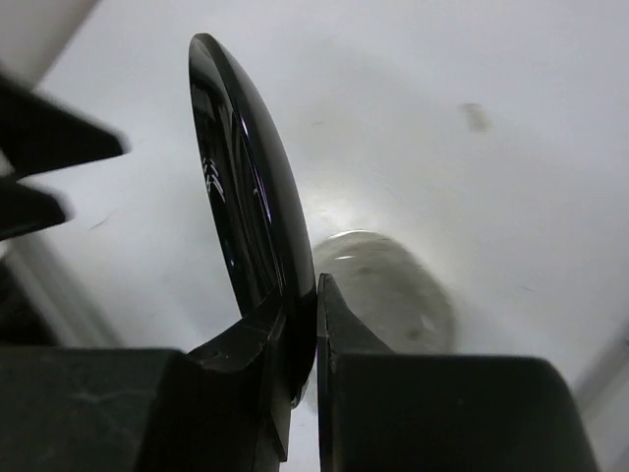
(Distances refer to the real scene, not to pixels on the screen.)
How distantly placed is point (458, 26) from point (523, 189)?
168 millimetres

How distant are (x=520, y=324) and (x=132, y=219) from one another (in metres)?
0.400

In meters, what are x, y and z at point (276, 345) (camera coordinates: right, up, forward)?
(-0.010, -0.024, 0.083)

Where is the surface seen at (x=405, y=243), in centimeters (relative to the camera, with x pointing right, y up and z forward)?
(6.9, -0.9, 32.7)

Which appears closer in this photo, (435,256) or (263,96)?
(435,256)

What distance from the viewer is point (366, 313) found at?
32.5 cm

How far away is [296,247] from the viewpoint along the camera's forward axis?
0.112m

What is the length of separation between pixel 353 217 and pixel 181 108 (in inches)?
9.93

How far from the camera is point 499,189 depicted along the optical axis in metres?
0.312

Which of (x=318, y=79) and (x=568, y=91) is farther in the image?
(x=318, y=79)

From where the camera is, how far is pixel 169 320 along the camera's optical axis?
15.27 inches

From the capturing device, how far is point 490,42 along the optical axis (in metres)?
0.341

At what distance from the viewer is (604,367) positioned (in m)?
0.263

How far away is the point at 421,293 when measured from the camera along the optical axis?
0.313m

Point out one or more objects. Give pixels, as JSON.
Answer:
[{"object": "black plate", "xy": [246, 197]}]

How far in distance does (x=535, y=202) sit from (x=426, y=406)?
0.315 m

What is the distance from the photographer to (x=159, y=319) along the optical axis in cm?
39.2

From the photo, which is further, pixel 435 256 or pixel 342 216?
pixel 342 216
